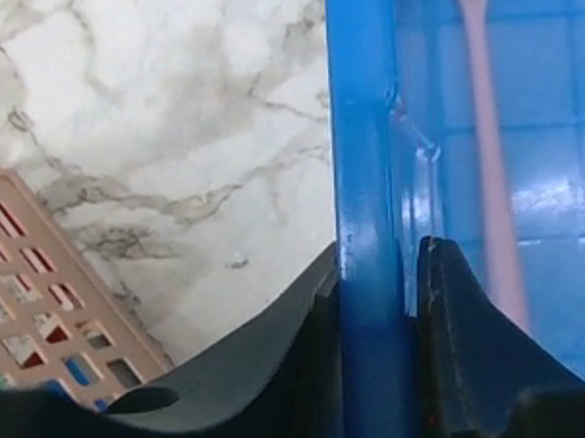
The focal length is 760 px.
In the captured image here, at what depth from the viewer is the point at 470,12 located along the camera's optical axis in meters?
0.232

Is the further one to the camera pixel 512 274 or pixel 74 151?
pixel 74 151

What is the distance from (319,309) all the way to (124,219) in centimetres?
26.1

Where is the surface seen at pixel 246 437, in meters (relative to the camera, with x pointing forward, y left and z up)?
(0.064, 0.003, -0.017)

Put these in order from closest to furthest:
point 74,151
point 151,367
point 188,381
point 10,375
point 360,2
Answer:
point 188,381, point 360,2, point 10,375, point 151,367, point 74,151

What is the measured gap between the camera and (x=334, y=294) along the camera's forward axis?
0.118 meters

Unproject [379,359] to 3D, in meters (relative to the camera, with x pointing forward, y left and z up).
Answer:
(0.121, -0.014, -0.022)

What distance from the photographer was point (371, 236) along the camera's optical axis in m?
0.122

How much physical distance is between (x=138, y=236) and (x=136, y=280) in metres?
0.020

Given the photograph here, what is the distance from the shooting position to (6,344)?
297 mm

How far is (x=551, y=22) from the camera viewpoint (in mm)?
225

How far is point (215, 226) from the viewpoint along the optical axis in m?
0.339

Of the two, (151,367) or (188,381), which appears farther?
(151,367)

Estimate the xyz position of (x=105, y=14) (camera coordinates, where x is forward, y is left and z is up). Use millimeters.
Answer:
(359, 84, 94)

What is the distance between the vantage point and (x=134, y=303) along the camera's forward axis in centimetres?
35.3

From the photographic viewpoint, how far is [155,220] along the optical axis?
349 millimetres

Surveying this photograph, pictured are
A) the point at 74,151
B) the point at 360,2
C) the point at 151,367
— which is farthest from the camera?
the point at 74,151

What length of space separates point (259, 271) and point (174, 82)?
0.092 metres

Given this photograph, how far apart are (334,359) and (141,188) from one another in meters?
0.250

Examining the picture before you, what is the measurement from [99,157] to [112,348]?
87 millimetres

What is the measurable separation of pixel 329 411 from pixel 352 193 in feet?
0.111

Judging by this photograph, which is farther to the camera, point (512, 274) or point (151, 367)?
point (151, 367)

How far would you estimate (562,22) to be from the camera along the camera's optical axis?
22.4 cm
